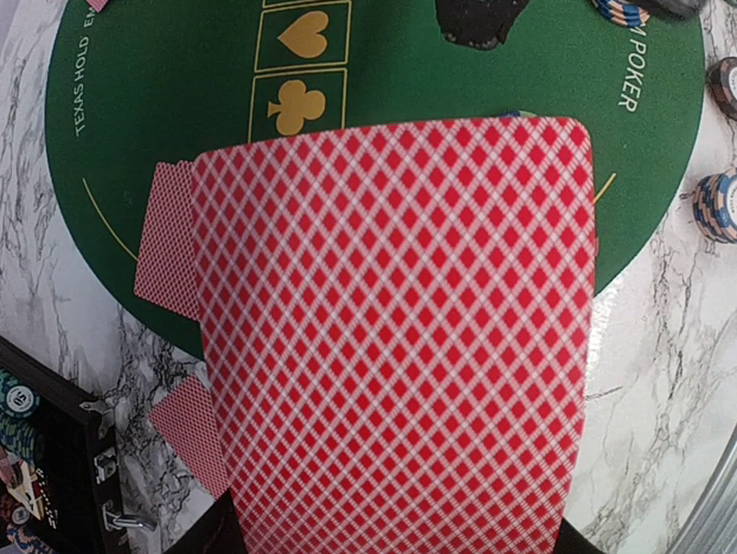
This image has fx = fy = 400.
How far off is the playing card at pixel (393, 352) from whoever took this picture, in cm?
5.6 cm
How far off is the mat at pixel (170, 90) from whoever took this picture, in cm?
21.7 cm
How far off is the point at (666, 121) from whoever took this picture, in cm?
16.8 cm
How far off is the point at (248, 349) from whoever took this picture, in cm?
6.3 cm
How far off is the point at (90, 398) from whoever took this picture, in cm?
25.4 cm
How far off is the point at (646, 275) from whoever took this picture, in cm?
18.2 cm
